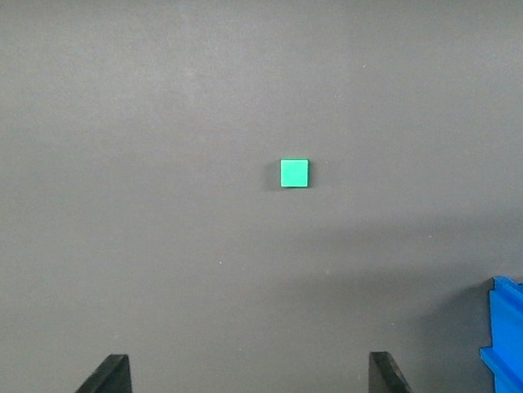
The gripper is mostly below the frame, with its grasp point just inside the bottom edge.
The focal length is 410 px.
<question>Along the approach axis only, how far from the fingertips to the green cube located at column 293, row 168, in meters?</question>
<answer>0.395 meters forward.</answer>
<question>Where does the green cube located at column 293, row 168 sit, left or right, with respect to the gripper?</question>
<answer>Looks like right.</answer>
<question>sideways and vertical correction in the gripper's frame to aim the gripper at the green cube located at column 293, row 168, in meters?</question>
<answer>Go 0.031 meters right and 0.105 meters up.</answer>
